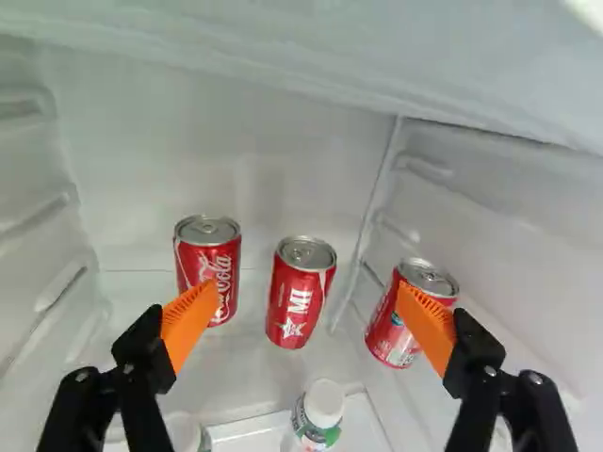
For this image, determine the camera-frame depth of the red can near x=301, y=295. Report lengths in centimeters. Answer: 19.1 centimeters
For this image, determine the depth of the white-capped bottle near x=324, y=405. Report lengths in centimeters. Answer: 22.0 centimeters
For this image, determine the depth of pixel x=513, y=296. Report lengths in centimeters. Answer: 18.5 centimeters
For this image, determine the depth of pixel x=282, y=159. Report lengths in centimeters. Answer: 27.6 centimeters
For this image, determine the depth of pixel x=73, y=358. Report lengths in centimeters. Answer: 23.7 centimeters
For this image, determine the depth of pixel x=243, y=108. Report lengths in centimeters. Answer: 23.9 centimeters
